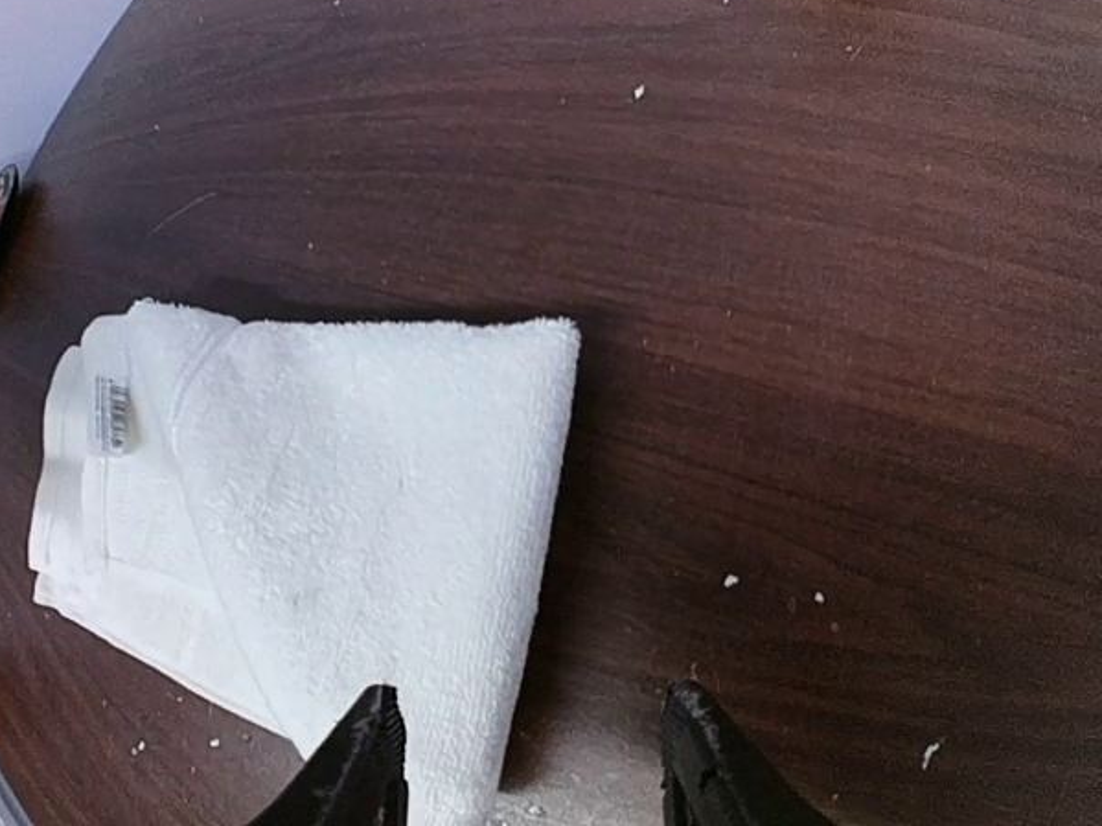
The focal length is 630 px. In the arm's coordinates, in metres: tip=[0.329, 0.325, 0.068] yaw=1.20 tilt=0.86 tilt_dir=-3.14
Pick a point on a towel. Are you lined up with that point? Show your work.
Towel: pixel (295, 514)
Going straight down, the gripper lands at: (619, 679)
Offset right in the picture: about -0.073 m
Offset up in the picture: about 0.040 m
Picture right, in the arm's axes = (cos(yaw), sin(yaw)) = (cos(1.20), sin(1.20)) = (0.362, 0.932)
Picture up, in the arm's axes = (-sin(yaw), cos(yaw)) = (-0.932, 0.362)
Move = offset right * picture right + offset up * picture up = -0.073 * (0.362, 0.932) + 0.040 * (-0.932, 0.362) = (-0.064, -0.054) m
New position = tip + move = (0.329, 0.325) + (-0.064, -0.054) = (0.265, 0.271) m
Distance to move = sqrt((-0.064)^2 + (-0.054)^2) = 0.084 m
Lined up (within 0.02 m)? 0.084 >= 0.02, so no
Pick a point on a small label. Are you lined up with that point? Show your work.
Small label: pixel (111, 420)
Going straight down, the gripper lands at: (619, 679)
Offset right in the picture: about -0.173 m
Offset up in the picture: about 0.076 m
Picture right, in the arm's axes = (cos(yaw), sin(yaw)) = (cos(1.20), sin(1.20)) = (0.362, 0.932)
Picture up, in the arm's axes = (-sin(yaw), cos(yaw)) = (-0.932, 0.362)
Move = offset right * picture right + offset up * picture up = -0.173 * (0.362, 0.932) + 0.076 * (-0.932, 0.362) = (-0.133, -0.134) m
New position = tip + move = (0.329, 0.325) + (-0.133, -0.134) = (0.196, 0.191) m
Distance to move = sqrt((-0.133)^2 + (-0.134)^2) = 0.189 m
Lined up (within 0.02 m)? 0.189 >= 0.02, so no
